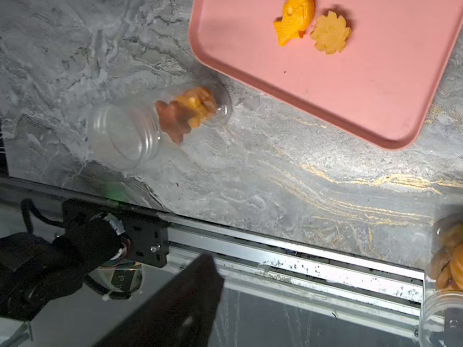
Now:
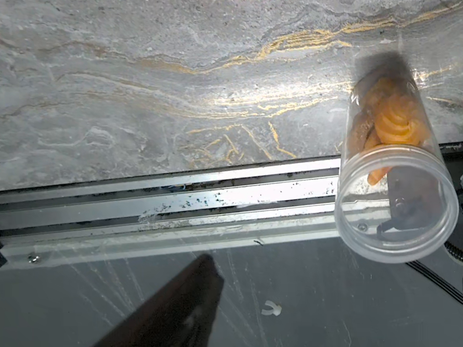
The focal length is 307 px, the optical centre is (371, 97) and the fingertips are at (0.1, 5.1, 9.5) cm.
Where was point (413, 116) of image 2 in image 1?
out of view
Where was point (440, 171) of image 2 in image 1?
out of view
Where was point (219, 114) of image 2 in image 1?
[337, 211]
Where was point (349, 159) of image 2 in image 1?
[431, 291]
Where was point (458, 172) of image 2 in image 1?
out of view
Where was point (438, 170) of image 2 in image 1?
out of view
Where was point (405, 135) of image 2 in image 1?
out of view
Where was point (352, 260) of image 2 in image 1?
out of view
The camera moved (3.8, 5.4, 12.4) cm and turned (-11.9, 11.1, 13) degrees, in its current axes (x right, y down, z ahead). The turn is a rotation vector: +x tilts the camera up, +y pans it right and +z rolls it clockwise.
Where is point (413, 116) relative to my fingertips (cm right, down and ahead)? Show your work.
In image 1: out of view, so can't triangulate
Depth by eye ~ 19.7 cm
Right of the camera = (x - centre x) * depth / focal length = (413 - 371) * 19.7 / 307 = 2.7 cm
Down from the camera = (y - centre y) * depth / focal length = (116 - 97) * 19.7 / 307 = 1.2 cm
From the fingertips = (right, down, depth) - fingertips = (2.7, 1.2, 19.7) - (0.1, 5.1, 9.5) = (2.6, -3.9, 10.2) cm
Would the fingertips close on that exact spot? no
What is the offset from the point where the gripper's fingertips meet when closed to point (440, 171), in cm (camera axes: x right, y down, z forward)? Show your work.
In image 1: out of view, so can't triangulate
Depth by eye ~ 16.4 cm
Right of the camera ~ 3.7 cm
Down from the camera ~ 3.7 cm
From the fingertips = (right, down, depth) - fingertips = (3.7, 3.7, 16.4) - (0.1, 5.1, 9.5) = (3.6, -1.4, 6.9) cm
Would the fingertips close on that exact spot? no
